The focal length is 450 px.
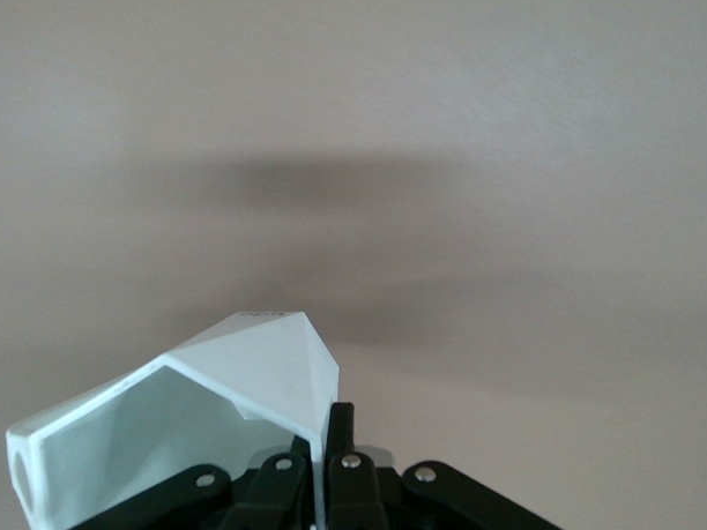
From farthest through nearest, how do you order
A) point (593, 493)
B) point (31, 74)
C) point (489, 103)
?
1. point (593, 493)
2. point (31, 74)
3. point (489, 103)

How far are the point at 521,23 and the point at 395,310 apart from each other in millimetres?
170

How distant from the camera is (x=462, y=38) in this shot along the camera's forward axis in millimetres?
230

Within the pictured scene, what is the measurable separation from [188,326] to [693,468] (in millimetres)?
337

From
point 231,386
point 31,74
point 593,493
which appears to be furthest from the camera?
point 593,493

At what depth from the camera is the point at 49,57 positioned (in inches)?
10.40

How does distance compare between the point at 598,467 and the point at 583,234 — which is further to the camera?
the point at 598,467

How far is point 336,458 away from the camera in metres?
0.118

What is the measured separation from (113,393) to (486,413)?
0.733ft

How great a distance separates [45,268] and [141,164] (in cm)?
10.7

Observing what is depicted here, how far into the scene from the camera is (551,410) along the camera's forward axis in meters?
0.280

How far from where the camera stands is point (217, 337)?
6.27 inches

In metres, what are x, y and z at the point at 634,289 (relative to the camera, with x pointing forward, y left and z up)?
(0.252, -0.161, -0.014)

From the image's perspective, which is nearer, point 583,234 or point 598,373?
point 583,234

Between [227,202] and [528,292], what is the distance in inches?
7.43

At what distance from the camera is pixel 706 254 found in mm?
241

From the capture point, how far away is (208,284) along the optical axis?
11.43 inches

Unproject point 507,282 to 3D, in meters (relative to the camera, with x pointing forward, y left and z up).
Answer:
(0.262, -0.091, -0.010)

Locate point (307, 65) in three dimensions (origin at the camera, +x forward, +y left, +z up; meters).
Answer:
(0.245, 0.025, 0.110)

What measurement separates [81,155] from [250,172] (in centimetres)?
11.0

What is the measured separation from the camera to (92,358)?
32.0cm

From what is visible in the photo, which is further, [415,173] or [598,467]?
[598,467]

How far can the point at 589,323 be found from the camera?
262mm
